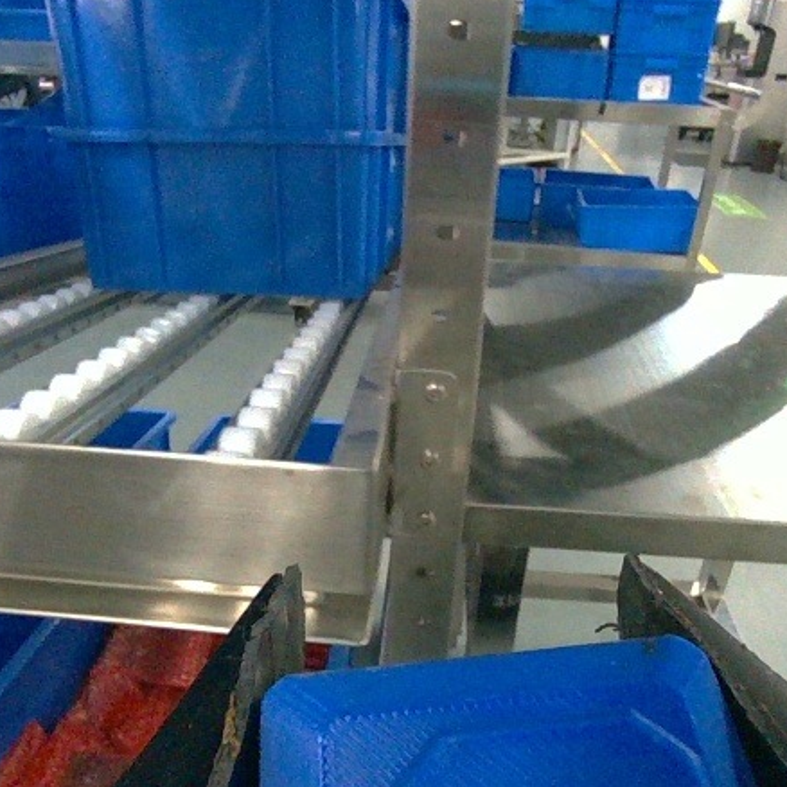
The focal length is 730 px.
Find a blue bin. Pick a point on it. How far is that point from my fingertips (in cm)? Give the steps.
Where the fingertips would meet: pixel (460, 603), depth ≈ 10.0 cm
Blue bin: pixel (592, 744), depth ≈ 6.3 cm
Forward = object depth - fingertip depth = 6.3 - 10.0 = -3.7 cm
Right of the fingertips ≈ 0.8 cm
Down from the fingertips ≈ 0.4 cm
Straight-line distance = √(forward² + right² + down²) = √((-3.7)² + 0.8² + 0.4²) = 3.8 cm
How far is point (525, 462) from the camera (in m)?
0.596
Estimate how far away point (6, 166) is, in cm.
86.1
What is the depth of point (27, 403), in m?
0.465
